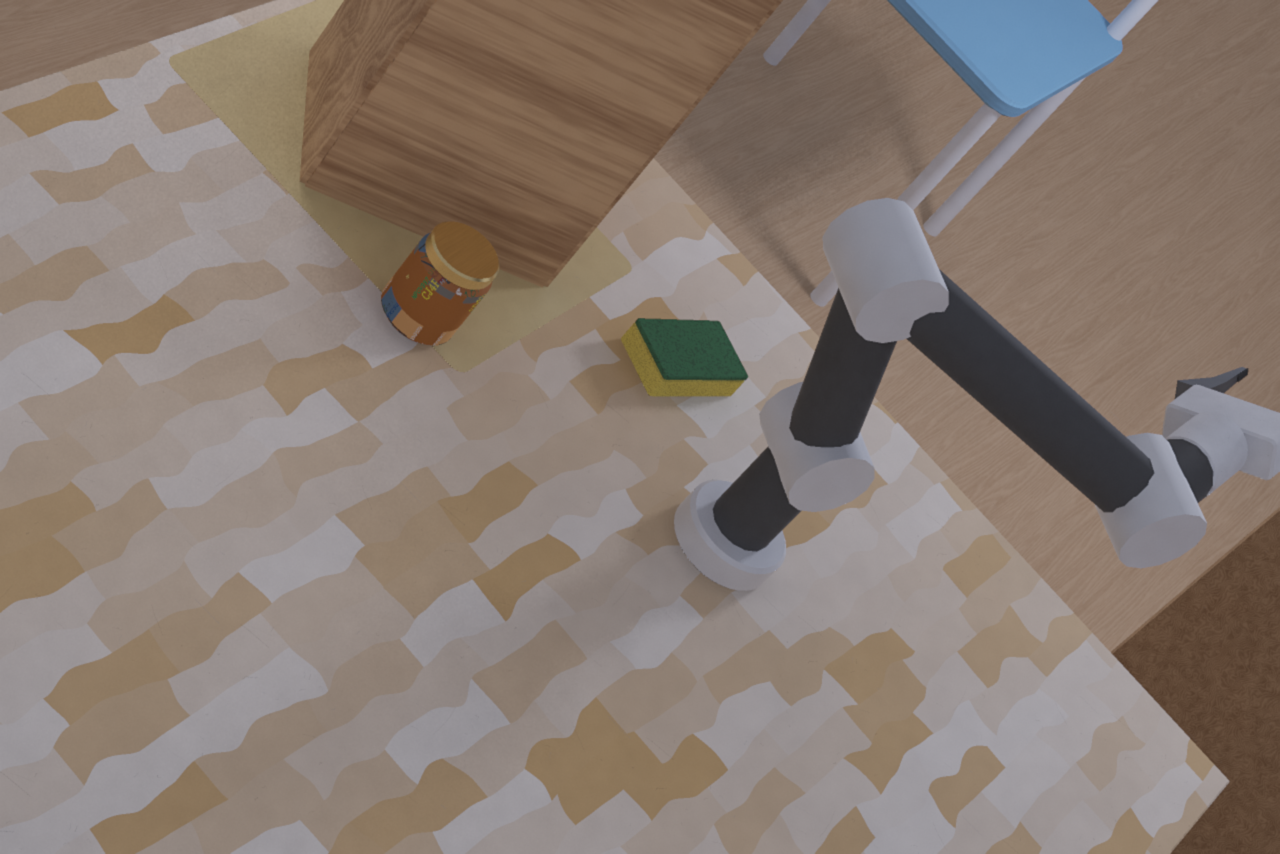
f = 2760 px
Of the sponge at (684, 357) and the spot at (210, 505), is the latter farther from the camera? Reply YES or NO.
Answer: NO.
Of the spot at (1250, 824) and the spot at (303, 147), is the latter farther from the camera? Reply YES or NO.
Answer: NO.
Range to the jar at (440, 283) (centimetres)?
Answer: 244 centimetres.
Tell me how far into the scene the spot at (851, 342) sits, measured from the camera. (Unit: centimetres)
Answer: 231 centimetres.
